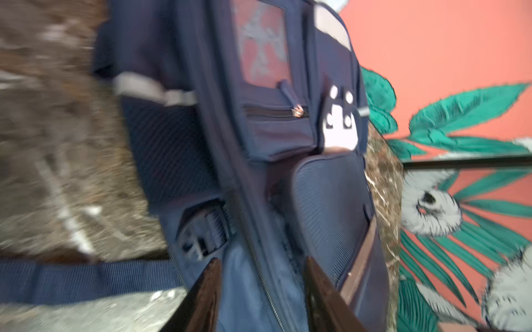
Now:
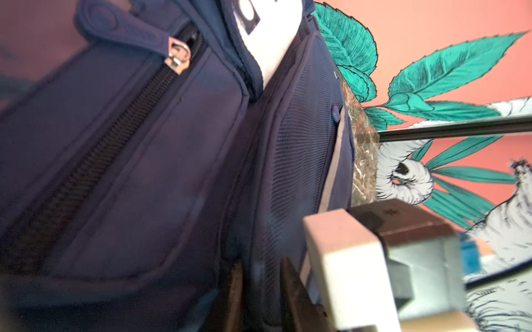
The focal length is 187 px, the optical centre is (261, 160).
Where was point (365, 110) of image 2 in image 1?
[388, 142]
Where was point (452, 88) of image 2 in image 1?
[472, 125]
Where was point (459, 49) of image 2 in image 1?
[472, 94]
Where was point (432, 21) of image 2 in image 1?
[442, 74]
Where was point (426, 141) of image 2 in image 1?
[453, 173]
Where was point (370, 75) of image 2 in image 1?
[390, 113]
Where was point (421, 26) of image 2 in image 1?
[433, 77]
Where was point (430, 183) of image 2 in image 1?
[458, 214]
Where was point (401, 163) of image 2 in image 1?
[427, 193]
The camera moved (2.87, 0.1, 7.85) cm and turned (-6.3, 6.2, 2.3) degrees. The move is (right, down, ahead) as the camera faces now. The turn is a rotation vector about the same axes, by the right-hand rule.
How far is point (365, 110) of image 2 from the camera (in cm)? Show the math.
In image 1: (388, 142)
Lens distortion: small
Corrected for the turn = (388, 142) rotated by (6.3, -6.2, -2.3) degrees = (361, 118)
Parallax in y = 118 − 110 = 8 px, too small to triangulate
Depth by eye ≈ 59.5 cm
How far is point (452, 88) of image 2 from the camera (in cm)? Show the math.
In image 1: (472, 125)
Lens distortion: small
Corrected for the turn = (472, 125) rotated by (6.3, -6.2, -2.3) degrees = (434, 101)
Parallax in x = 434 − 452 = -18 px
Pixels from centre = 434 − 261 = 173 px
Depth = (focal length × move right − pixels from centre × move ahead) / parallax = (187 × 2.87 − 173 × 7.85) / (-18) = (536.69 − 1358.05) / (-18) = -821.36 / (-18) = 45.6 cm
